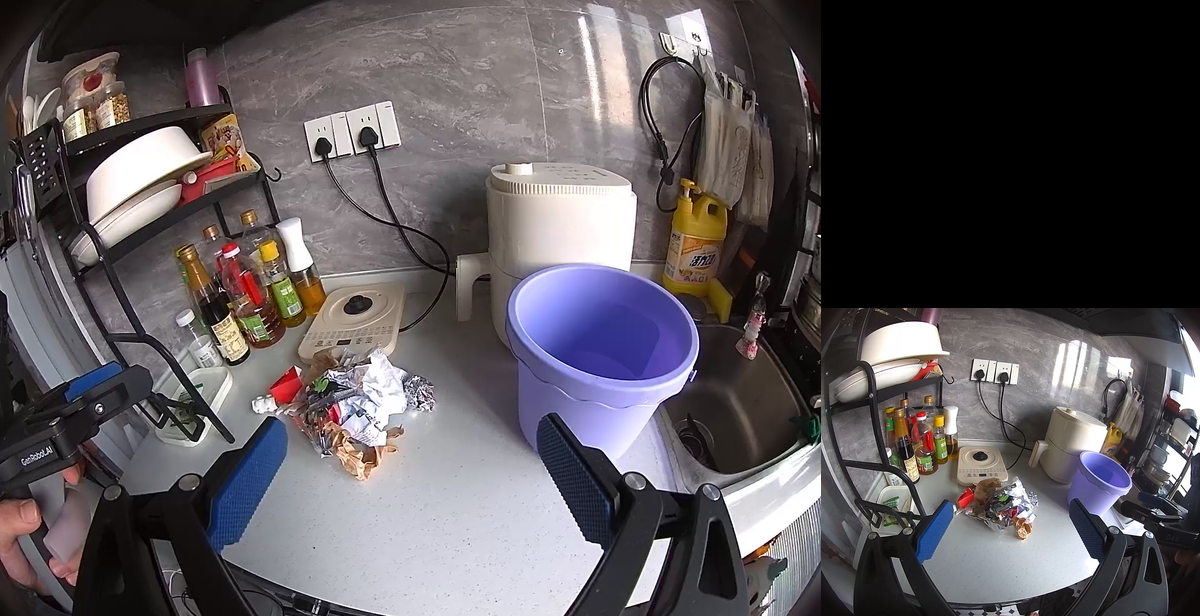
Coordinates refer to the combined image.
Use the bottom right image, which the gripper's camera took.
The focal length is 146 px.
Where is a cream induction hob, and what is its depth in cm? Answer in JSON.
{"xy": [982, 467], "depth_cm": 50.1}
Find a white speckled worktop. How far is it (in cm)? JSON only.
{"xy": [986, 557], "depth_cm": 27.1}
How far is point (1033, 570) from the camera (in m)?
0.25
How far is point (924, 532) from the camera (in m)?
0.07
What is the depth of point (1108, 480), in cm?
43.2
